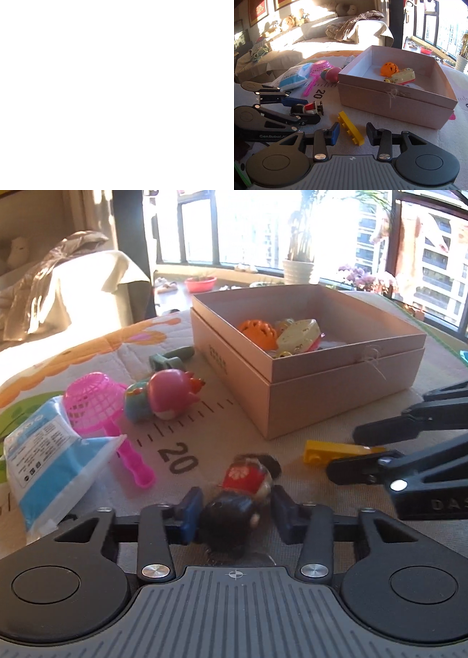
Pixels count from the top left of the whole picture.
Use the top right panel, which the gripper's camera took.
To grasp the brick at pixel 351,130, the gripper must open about 1.5 centimetres.
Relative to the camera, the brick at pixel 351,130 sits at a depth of 15.2 centimetres.
